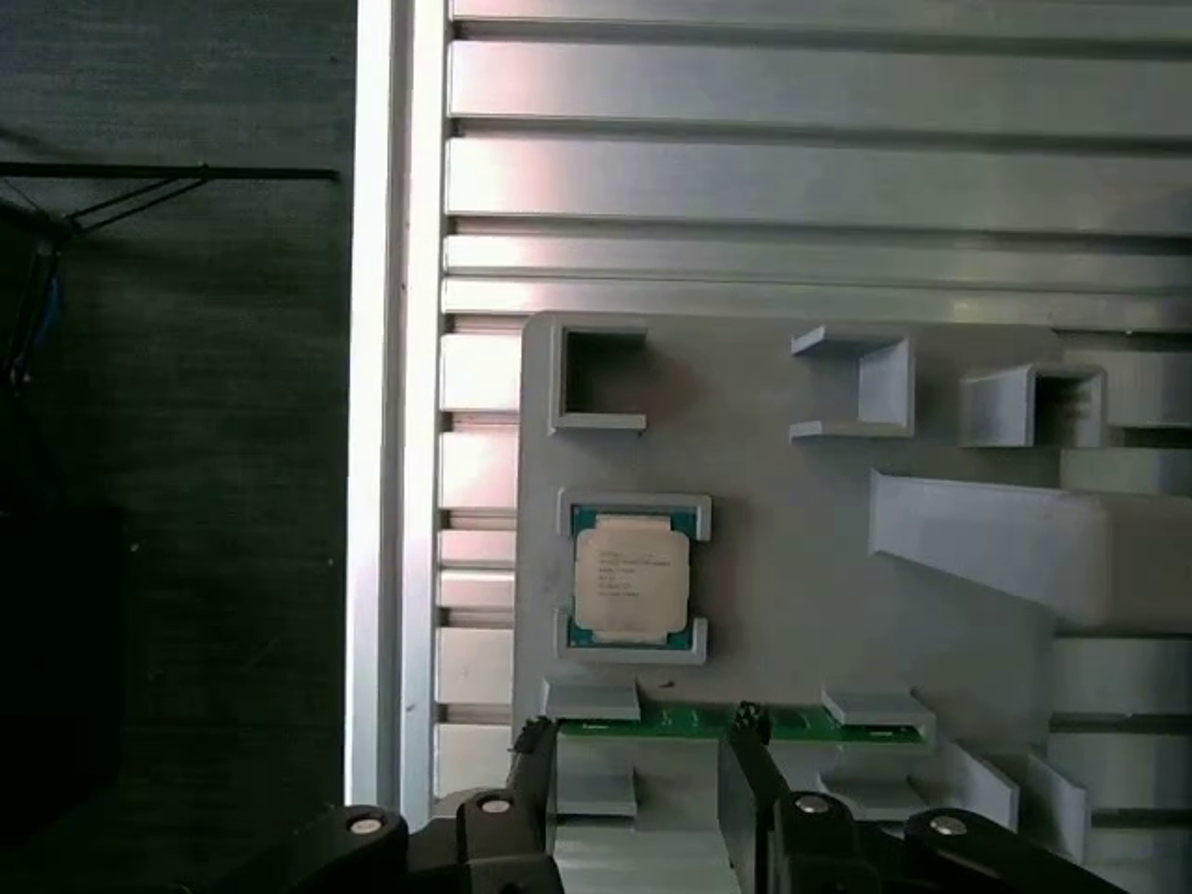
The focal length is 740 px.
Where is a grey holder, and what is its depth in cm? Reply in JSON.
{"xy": [870, 358], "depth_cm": 28.2}
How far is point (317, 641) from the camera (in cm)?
112.6
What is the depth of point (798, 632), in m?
0.296
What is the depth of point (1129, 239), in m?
0.299
